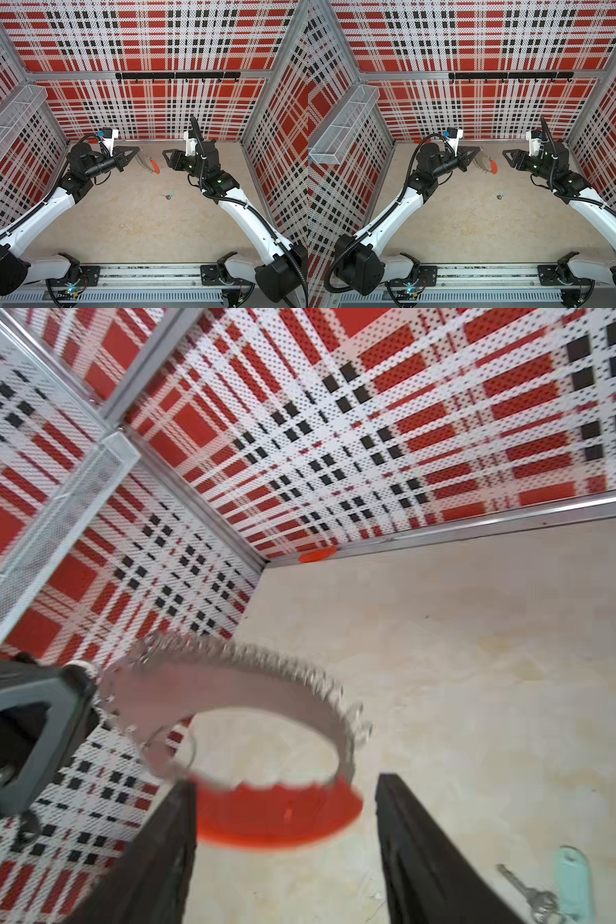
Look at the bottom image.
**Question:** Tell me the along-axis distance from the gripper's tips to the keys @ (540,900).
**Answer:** That'd be 0.093 metres.

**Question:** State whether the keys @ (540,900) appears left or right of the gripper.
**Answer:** The answer is right.

